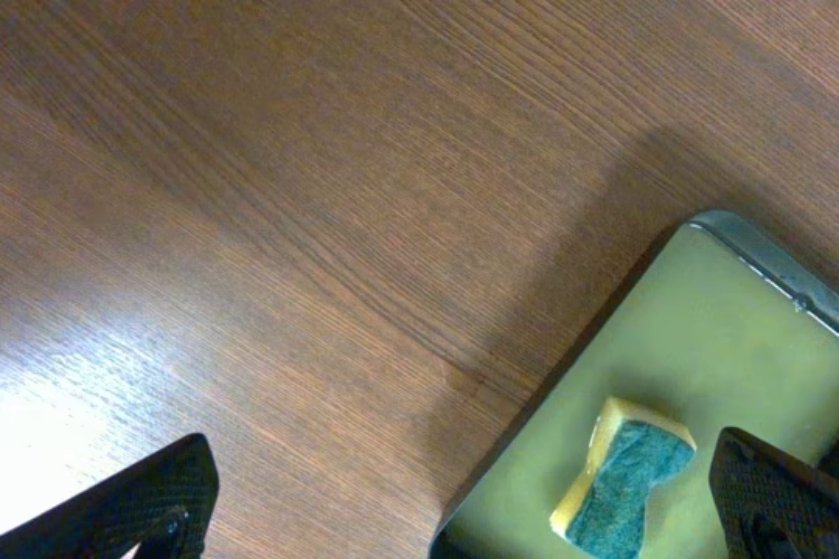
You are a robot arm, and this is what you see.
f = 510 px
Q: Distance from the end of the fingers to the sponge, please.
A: approx 23.3cm
